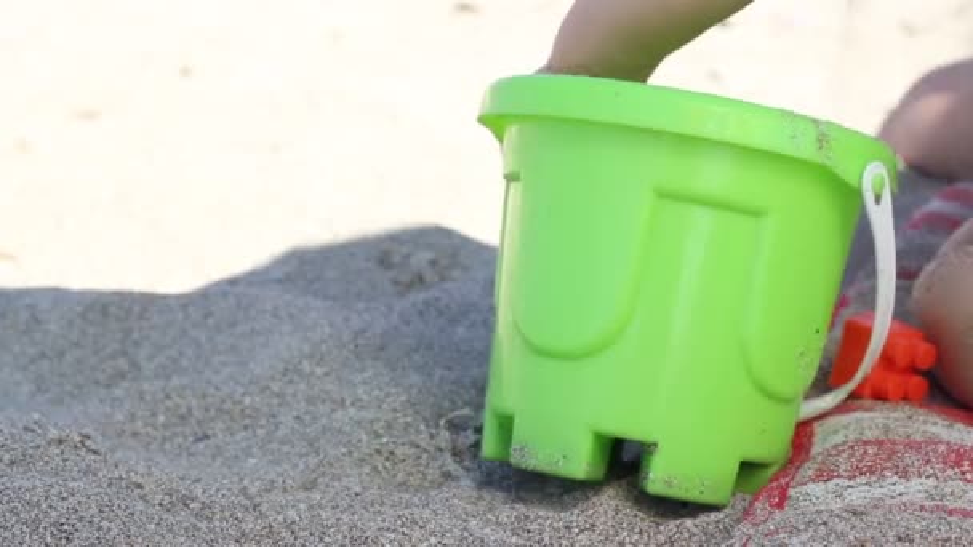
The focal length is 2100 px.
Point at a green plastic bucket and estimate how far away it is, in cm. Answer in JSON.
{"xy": [669, 277], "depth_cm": 86.8}
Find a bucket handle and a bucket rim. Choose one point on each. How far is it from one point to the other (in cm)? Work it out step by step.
Bucket handle: at (882, 287), depth ≈ 90.2 cm
Bucket rim: at (685, 119), depth ≈ 84.6 cm
Gap in the image plane ≈ 11.2 cm
Depth gap = 90.2 - 84.6 = 5.6 cm
Distance = √(gap in the image plane² + depth gap²) = √(11.2² + 5.6²) = 12.5 cm
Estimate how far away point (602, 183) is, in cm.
86.8
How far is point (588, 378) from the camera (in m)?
0.885
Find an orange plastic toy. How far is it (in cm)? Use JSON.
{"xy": [888, 365], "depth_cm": 100.4}
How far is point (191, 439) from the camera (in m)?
0.986
